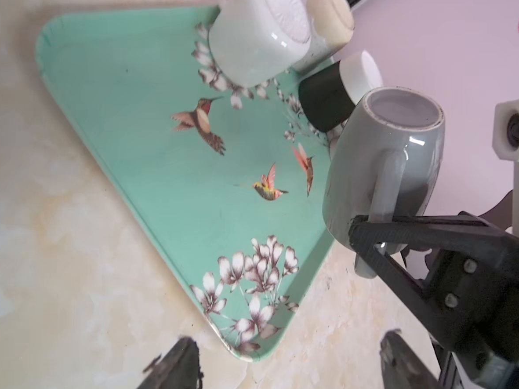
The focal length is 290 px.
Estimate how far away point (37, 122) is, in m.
0.200
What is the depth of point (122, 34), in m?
0.260
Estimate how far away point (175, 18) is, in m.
0.302
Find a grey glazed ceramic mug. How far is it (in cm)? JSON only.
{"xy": [389, 152], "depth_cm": 17.9}
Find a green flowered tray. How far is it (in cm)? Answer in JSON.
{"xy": [207, 165], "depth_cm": 29.1}
